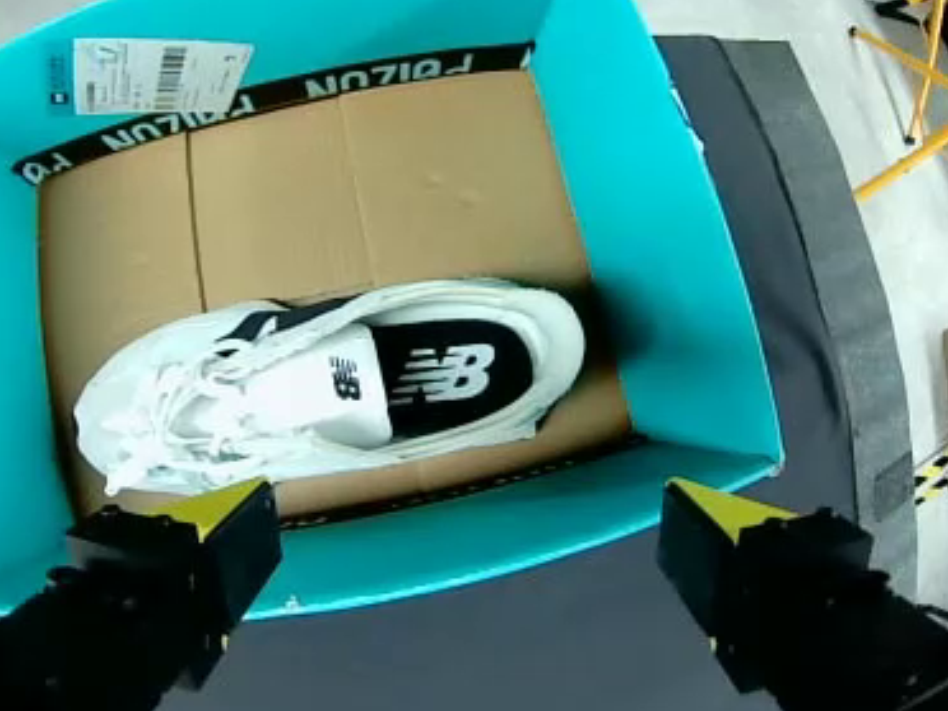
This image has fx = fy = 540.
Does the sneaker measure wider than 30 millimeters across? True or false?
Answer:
true
